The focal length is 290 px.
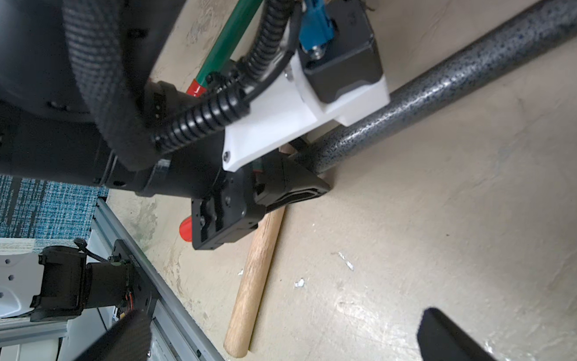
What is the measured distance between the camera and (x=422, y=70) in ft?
0.687

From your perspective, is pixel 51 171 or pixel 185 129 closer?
pixel 185 129

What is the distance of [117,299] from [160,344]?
0.393ft

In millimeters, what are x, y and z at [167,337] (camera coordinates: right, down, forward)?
(-162, 194, 403)

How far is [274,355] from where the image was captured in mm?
268

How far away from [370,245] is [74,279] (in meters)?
0.428

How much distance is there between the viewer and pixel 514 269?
163mm

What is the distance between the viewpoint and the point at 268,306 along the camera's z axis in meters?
0.281

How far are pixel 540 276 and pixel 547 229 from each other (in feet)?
0.074

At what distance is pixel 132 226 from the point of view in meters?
0.542

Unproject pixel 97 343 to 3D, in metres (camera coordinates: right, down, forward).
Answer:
(-0.051, 0.040, 0.079)

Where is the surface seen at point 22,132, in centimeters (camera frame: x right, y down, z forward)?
(-10.4, -1.7, 11.1)

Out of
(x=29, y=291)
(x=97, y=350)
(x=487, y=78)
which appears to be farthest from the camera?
(x=29, y=291)

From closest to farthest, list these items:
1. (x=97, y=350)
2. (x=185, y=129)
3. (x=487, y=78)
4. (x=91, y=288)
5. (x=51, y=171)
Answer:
1. (x=97, y=350)
2. (x=185, y=129)
3. (x=51, y=171)
4. (x=487, y=78)
5. (x=91, y=288)

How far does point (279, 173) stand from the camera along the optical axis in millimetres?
177

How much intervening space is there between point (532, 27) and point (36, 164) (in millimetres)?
232

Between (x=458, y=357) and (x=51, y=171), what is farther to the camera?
(x=51, y=171)

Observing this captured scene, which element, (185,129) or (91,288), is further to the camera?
(91,288)

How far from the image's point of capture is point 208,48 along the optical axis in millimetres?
444

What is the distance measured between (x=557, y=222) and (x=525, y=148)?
3.8cm

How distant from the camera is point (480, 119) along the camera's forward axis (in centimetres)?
18.1

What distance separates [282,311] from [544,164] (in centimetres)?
21.3

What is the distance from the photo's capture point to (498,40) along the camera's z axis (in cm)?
14.7
